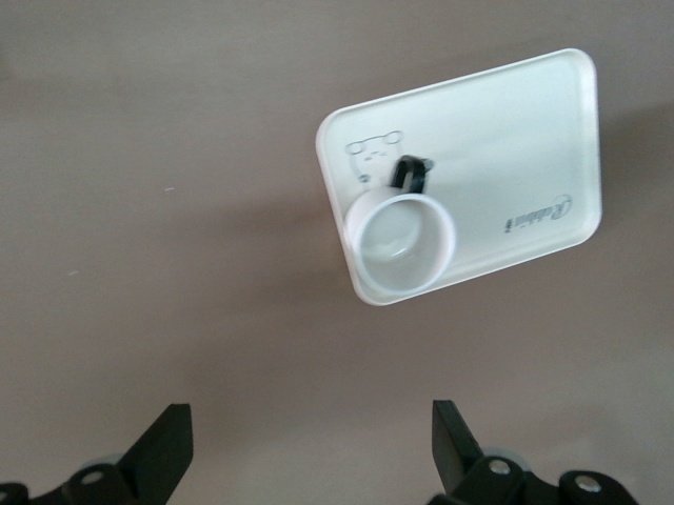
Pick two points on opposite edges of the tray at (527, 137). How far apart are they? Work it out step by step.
True size ~ 22.2 cm
Edges: (447, 81), (497, 269)
Size in pixels = sqrt((497 - 447)**2 + (269 - 81)**2) = 195 px
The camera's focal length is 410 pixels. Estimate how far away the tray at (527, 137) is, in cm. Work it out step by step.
Distance from the camera = focal length * true size / size in pixels = 410 * 22.2 / 195 = 46.7 cm
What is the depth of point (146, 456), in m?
0.115
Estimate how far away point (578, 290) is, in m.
0.520
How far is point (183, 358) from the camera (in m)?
0.457
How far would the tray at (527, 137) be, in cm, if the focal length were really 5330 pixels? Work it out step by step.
Distance from the camera = focal length * true size / size in pixels = 5330 * 22.2 / 195 = 606.8 cm
